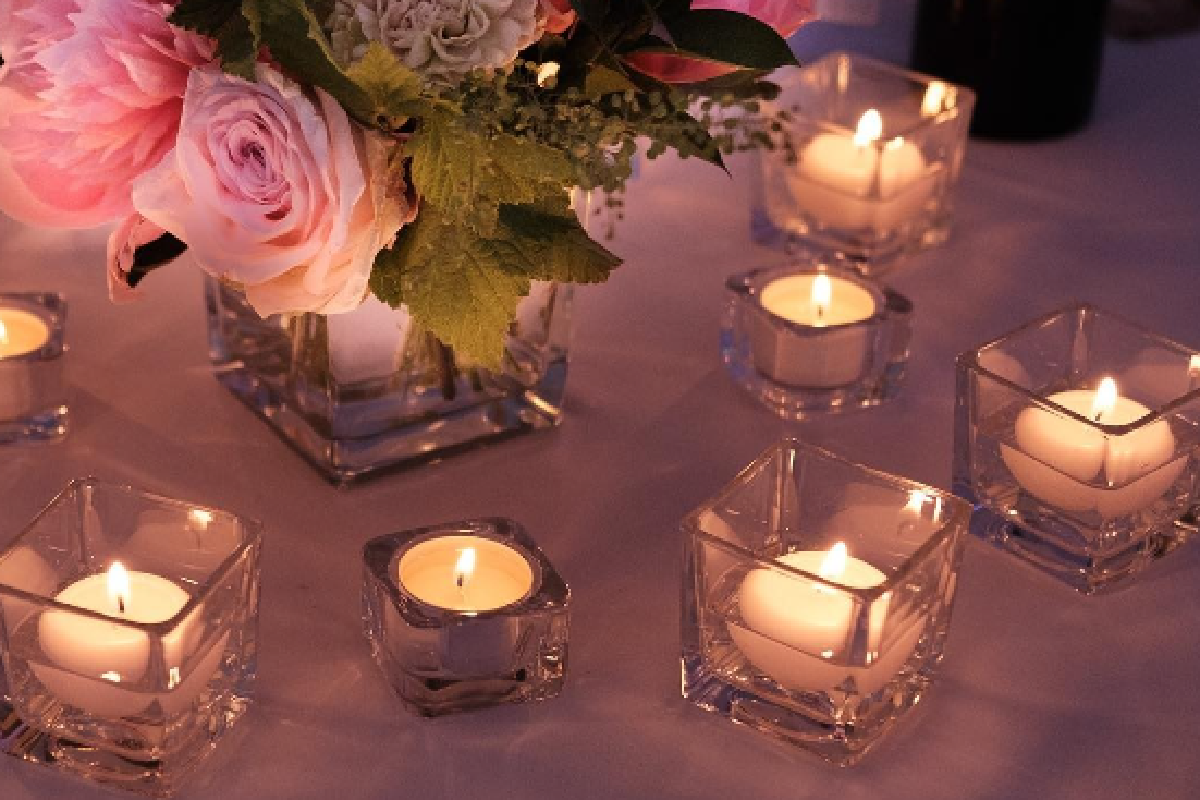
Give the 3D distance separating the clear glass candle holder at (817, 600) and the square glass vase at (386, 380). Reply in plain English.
The segment joining the clear glass candle holder at (817, 600) and the square glass vase at (386, 380) has a length of 17.3 cm.

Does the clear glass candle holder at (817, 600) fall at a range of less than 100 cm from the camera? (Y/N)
Y

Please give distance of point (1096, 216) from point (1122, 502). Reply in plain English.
The distance of point (1096, 216) from point (1122, 502) is about 21.4 cm.

